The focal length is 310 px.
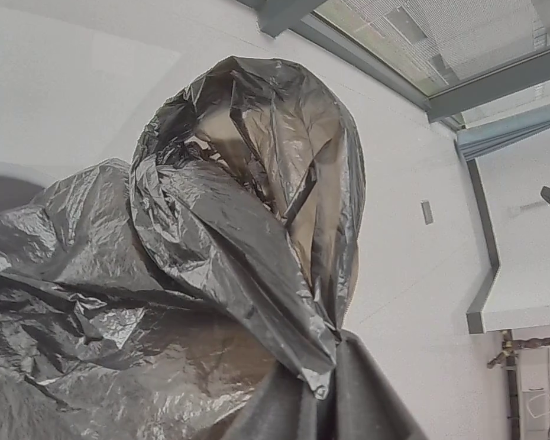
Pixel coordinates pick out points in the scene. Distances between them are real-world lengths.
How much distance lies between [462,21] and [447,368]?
5.317 ft

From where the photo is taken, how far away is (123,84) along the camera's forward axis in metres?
0.489

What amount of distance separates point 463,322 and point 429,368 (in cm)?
66.3

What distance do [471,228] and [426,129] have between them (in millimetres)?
1004

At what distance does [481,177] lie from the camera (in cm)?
249.7

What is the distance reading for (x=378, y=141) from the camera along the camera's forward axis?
116.1 cm

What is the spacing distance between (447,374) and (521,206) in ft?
6.331

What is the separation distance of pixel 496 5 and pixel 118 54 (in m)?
1.329

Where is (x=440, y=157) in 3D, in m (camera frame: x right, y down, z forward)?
(1.080, -0.393, 1.811)

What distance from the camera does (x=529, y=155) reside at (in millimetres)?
2181

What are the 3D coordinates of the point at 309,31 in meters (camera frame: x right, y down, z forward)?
(0.100, -0.615, 0.888)

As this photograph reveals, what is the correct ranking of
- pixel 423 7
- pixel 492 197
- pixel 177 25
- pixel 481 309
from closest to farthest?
pixel 177 25, pixel 423 7, pixel 481 309, pixel 492 197

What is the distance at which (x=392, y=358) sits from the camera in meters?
0.967

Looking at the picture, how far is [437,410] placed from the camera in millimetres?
1207

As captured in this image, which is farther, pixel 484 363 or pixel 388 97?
pixel 484 363

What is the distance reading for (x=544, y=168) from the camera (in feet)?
6.942

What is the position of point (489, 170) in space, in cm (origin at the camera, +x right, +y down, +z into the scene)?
(199.8, -41.8, 244.1)

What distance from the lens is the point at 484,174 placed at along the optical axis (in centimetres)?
247.9

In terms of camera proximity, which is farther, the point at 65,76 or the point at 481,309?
the point at 481,309

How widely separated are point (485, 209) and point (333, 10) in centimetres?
249.8

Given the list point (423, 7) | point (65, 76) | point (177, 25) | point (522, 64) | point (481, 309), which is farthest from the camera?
point (481, 309)

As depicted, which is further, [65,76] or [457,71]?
[457,71]

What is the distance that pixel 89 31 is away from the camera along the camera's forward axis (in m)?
0.442
